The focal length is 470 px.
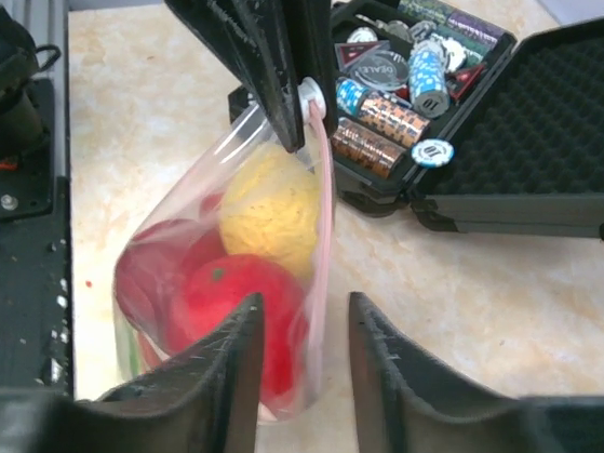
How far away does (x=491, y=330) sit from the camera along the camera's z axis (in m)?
0.418

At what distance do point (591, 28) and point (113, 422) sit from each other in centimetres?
65.2

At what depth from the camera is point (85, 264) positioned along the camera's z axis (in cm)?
43.8

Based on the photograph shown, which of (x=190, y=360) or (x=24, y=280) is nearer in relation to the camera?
(x=190, y=360)

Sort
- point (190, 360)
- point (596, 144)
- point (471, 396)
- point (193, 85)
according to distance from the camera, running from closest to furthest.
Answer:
1. point (471, 396)
2. point (190, 360)
3. point (596, 144)
4. point (193, 85)

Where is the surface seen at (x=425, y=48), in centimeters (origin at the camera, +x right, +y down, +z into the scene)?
(14.0, -20.2, 52.9)

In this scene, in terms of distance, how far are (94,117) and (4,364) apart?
28.8 cm

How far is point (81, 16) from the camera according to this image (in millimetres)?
651

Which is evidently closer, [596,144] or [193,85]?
[596,144]

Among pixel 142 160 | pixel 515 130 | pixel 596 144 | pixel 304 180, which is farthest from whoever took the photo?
pixel 142 160

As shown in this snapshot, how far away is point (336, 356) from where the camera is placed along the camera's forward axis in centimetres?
39.9

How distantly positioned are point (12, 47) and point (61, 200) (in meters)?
0.143

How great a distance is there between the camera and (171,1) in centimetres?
17.5

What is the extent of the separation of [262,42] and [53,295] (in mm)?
360

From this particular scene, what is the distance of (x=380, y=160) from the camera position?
17.48 inches

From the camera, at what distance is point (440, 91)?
0.483m

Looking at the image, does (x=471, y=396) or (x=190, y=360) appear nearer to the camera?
(x=471, y=396)

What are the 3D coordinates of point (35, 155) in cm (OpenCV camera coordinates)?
(-27.6, -7.4, 49.4)

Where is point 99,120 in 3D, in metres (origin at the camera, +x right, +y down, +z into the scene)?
(-0.229, -0.120, 0.542)

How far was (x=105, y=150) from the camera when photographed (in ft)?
1.697

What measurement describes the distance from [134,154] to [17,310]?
0.198m

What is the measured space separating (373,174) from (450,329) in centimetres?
16.0

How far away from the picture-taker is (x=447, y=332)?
415mm
